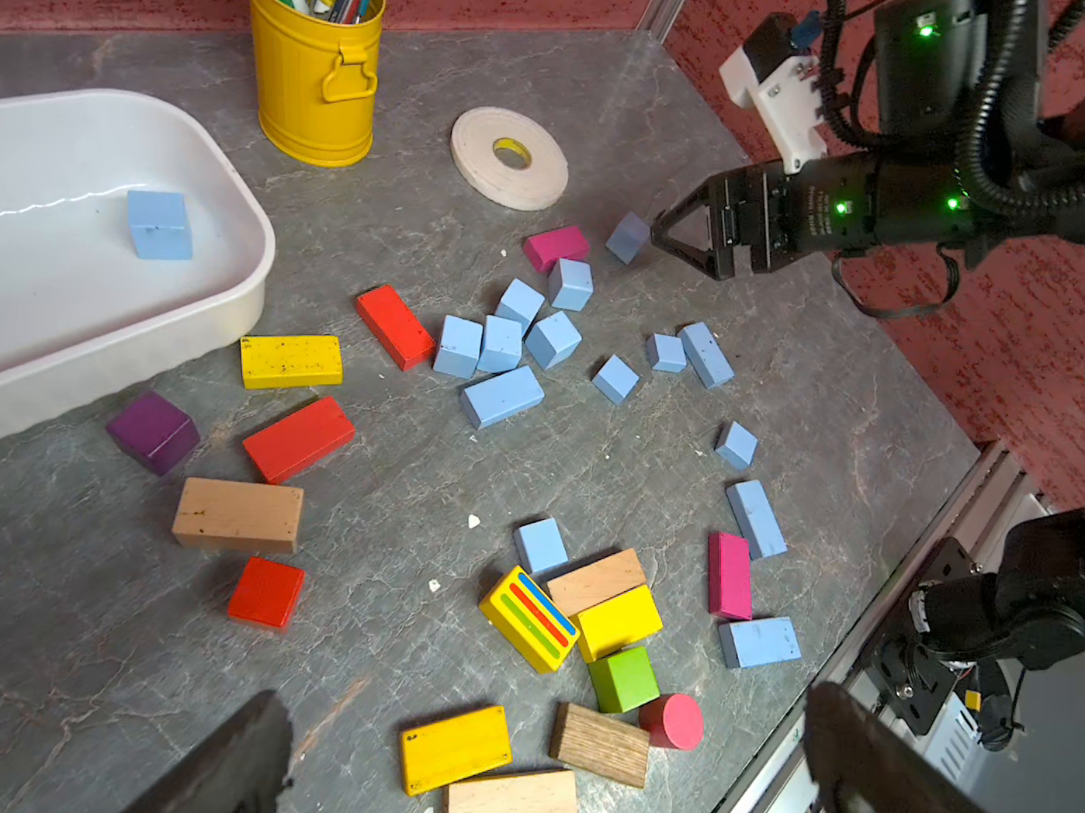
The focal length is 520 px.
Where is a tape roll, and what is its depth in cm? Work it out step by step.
Location: (525, 188)
Edges: (453, 130), (566, 187)
Span in the image = sqrt((566 - 453)^2 + (187 - 130)^2) = 127 px
Real span ≈ 12.2 cm
Depth = focal length * real span / span in the image = 520 * 12.2 / 127 = 50.0 cm
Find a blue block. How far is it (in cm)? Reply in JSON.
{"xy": [157, 211], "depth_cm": 34.0}
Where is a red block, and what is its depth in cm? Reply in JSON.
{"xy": [286, 447], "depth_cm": 32.5}
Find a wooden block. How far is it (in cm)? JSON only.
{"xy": [230, 514], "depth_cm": 28.5}
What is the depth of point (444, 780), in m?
0.284
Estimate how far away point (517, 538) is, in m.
0.366
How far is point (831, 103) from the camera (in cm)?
33.2
